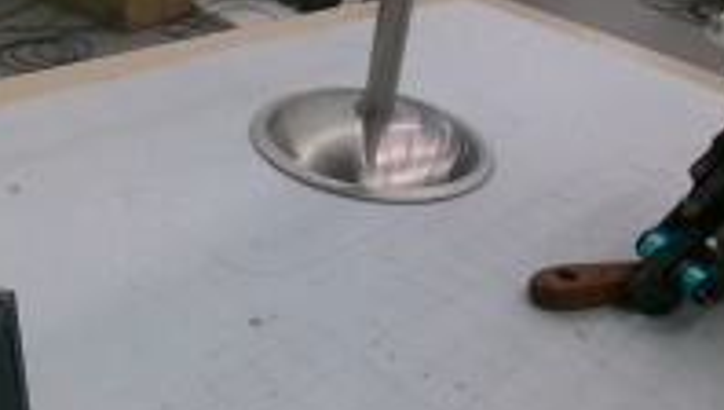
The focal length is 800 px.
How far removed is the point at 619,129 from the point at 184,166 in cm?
30.9

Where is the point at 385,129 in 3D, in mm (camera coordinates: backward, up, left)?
(-489, 44, -14)

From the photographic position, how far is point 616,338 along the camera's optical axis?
0.361m

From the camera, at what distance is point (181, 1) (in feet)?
7.896

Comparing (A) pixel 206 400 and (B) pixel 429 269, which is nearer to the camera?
(A) pixel 206 400

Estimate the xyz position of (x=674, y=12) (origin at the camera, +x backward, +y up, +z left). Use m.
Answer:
(-3.291, 0.752, -1.232)

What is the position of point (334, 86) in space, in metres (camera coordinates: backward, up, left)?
(-0.571, 0.083, 0.020)

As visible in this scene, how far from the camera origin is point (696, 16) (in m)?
3.297

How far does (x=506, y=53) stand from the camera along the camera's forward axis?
0.683m

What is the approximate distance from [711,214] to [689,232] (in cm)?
1.3

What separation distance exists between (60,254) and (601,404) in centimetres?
24.5

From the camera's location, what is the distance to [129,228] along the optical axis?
1.253 ft

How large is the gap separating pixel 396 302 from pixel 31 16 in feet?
7.435

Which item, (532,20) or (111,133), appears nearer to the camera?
(111,133)

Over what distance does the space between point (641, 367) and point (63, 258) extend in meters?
0.261

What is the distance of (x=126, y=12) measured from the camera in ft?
7.455

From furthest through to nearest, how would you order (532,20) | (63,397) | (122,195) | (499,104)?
(532,20)
(499,104)
(122,195)
(63,397)

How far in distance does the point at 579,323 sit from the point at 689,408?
0.061 m

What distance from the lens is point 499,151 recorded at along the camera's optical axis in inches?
20.22

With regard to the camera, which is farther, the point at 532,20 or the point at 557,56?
the point at 532,20

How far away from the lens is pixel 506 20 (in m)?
0.765

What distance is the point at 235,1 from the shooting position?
101.74 inches

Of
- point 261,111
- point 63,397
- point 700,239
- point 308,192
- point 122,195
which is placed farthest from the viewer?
point 261,111
